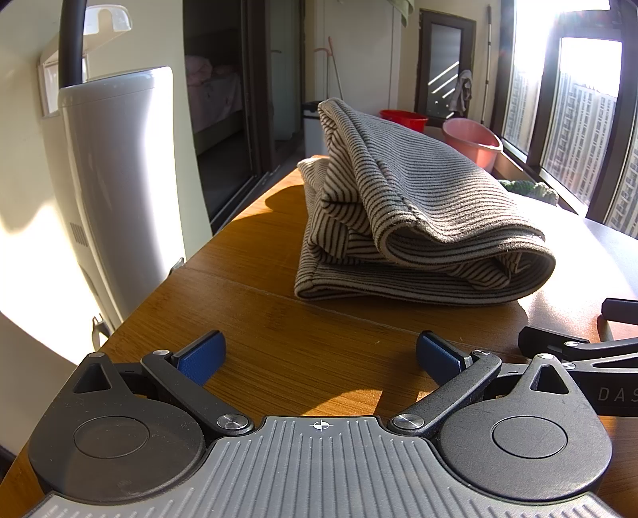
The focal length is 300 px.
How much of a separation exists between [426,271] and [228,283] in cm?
12.7

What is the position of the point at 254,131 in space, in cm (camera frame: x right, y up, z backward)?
(-34.0, 68.0, -139.4)

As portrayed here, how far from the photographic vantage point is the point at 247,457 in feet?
0.170

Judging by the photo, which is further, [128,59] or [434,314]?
[128,59]

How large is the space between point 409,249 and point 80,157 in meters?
0.245

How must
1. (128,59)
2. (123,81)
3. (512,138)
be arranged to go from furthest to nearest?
1. (512,138)
2. (128,59)
3. (123,81)

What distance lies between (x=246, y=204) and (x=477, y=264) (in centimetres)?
125.7

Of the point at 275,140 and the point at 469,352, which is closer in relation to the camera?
the point at 469,352

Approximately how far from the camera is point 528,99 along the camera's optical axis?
1400mm

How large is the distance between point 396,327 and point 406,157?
0.116 meters

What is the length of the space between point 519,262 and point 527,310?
0.125 feet

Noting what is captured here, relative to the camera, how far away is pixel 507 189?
138.6 cm

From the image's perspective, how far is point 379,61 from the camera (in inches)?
70.77

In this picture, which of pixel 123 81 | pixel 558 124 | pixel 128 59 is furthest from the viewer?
pixel 558 124

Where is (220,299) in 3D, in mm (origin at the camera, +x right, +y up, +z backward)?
(-62, -22, -178)

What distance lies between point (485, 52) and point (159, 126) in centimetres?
244.8

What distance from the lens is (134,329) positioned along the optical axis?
0.153 m

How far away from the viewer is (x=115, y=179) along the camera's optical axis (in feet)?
0.616

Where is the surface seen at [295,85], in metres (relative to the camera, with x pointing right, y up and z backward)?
(-0.190, 1.363, -1.966)

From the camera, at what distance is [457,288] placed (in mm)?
173

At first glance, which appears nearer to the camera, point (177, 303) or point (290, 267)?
point (177, 303)

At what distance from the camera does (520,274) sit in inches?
6.67

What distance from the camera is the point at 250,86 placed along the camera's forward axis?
1.243 meters
